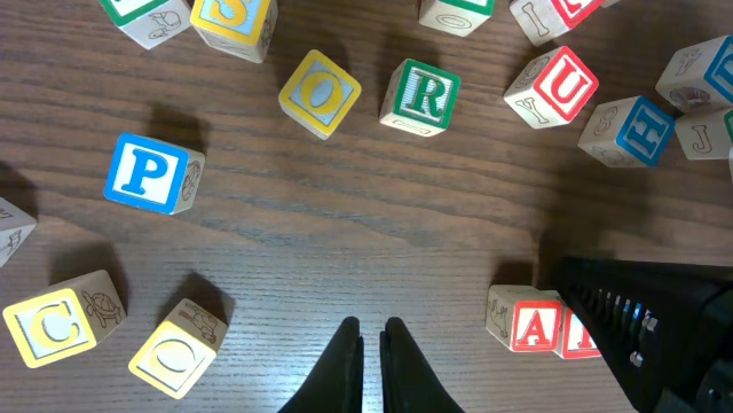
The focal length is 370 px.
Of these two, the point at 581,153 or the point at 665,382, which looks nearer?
the point at 665,382

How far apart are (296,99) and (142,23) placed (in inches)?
2.90

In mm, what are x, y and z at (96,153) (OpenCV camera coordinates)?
(-138, -27, 186)

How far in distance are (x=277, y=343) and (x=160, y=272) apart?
0.07m

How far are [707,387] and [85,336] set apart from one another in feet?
0.84

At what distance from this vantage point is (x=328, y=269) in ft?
0.70

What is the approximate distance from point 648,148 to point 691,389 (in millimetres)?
125

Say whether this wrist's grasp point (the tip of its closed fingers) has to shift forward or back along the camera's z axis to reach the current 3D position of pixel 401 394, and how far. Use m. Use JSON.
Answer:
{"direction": "back", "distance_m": 0.034}

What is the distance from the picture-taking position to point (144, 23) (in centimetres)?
16.3

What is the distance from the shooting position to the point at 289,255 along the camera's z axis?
208 mm

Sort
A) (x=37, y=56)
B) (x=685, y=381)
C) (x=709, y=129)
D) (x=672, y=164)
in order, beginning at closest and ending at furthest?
(x=685, y=381) < (x=37, y=56) < (x=709, y=129) < (x=672, y=164)

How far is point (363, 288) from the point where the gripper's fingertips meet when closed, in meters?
0.12

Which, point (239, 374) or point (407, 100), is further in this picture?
point (239, 374)

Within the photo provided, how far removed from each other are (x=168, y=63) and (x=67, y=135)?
0.06 meters

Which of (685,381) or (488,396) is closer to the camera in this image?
(685,381)

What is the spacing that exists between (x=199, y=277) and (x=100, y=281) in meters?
0.05

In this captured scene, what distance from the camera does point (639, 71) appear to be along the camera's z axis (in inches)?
9.30

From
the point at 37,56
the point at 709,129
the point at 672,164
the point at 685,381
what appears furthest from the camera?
the point at 672,164

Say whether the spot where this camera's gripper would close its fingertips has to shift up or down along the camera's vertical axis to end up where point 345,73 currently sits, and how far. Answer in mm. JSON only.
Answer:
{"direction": "up", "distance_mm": 96}

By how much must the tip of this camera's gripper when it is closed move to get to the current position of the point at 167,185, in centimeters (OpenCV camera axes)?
(-8.9, -4.3, 7.0)

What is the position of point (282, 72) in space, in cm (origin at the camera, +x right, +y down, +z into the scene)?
(-4.6, -7.1, 19.8)

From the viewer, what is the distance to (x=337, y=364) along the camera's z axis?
0.230 feet

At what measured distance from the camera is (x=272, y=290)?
20.9 cm

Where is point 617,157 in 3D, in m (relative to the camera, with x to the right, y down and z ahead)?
(0.147, -0.029, 0.219)

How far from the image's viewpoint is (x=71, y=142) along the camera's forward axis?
18.4 cm

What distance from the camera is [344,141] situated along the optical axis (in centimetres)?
20.7

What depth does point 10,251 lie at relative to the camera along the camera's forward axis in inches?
7.14
